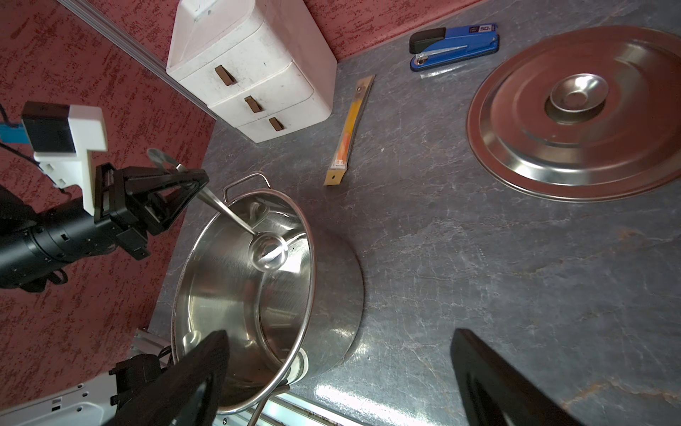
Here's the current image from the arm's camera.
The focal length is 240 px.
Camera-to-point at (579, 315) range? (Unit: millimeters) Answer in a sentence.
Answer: Looking through the camera, the point at (579, 315) is about 273 mm away.
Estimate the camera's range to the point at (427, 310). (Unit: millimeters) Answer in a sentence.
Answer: The distance between the lens and the point at (427, 310) is 349 mm.
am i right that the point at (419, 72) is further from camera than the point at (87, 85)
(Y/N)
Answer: N.
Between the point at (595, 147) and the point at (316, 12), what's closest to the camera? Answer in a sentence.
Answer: Between the point at (595, 147) and the point at (316, 12), the one more in the foreground is the point at (595, 147).
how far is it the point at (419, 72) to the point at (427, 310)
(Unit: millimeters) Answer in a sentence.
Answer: From the point at (419, 72) to the point at (427, 310) it is 432 mm.
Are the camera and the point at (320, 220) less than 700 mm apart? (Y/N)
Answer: Y.
